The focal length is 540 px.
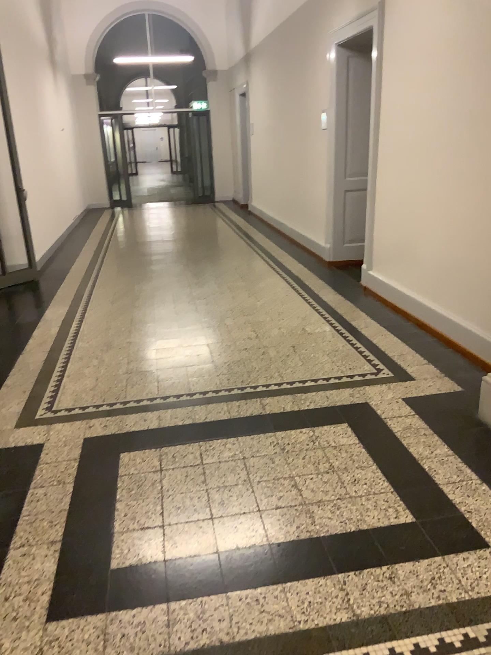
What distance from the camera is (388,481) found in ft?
7.98

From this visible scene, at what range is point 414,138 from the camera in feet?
14.0

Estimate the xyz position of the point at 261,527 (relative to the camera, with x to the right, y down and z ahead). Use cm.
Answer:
(7, 83, 219)

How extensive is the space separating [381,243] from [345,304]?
638 millimetres

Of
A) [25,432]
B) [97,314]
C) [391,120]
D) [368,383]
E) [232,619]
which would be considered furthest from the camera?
[97,314]

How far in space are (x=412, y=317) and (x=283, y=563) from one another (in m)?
2.93

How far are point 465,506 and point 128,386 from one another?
83.0 inches

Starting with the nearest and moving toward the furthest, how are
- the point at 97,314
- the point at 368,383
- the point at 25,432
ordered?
the point at 25,432, the point at 368,383, the point at 97,314

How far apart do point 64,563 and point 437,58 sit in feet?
12.7

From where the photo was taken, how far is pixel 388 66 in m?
4.47

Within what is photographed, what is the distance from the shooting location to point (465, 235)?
11.9 feet

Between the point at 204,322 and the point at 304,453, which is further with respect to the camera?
the point at 204,322

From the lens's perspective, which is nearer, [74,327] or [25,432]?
[25,432]

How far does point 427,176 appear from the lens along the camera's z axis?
411 cm

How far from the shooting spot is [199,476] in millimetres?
2537

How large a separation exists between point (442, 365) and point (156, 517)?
7.10ft

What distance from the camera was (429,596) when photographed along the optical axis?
1.83 meters

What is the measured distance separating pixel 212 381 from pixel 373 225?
2324mm

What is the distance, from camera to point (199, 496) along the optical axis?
2391 mm

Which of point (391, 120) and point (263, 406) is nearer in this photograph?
point (263, 406)

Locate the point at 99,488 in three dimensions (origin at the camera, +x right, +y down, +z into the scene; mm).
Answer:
(-656, 763, 2465)

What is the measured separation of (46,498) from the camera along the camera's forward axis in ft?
7.89

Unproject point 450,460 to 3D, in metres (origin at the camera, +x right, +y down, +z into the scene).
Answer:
(0.96, 0.66, 2.55)
